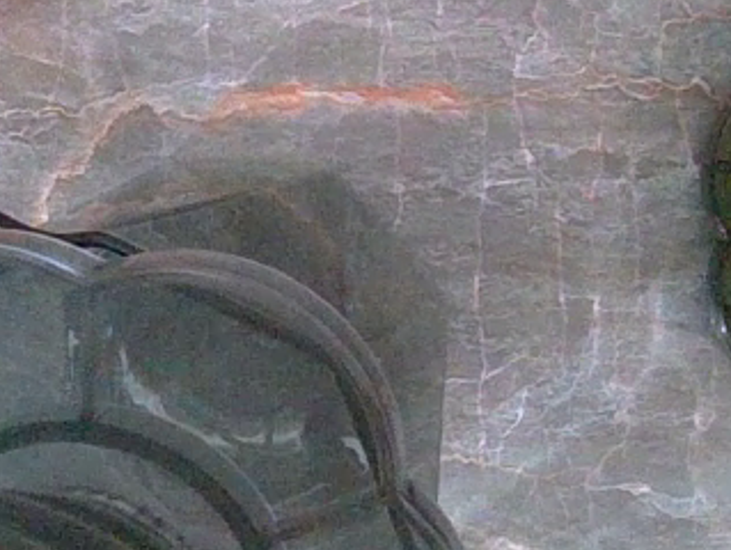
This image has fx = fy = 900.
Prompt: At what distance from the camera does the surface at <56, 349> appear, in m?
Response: I'd say 0.103 metres.

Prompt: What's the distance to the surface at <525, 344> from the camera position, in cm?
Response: 20.2 centimetres.

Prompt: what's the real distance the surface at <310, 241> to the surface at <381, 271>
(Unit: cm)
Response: It's about 1.7 centimetres.

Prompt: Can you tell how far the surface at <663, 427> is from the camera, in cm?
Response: I'd say 20.3 centimetres.

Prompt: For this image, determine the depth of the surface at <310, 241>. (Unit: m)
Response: Estimated at 0.202 metres.

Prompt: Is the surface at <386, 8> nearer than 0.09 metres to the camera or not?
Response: no

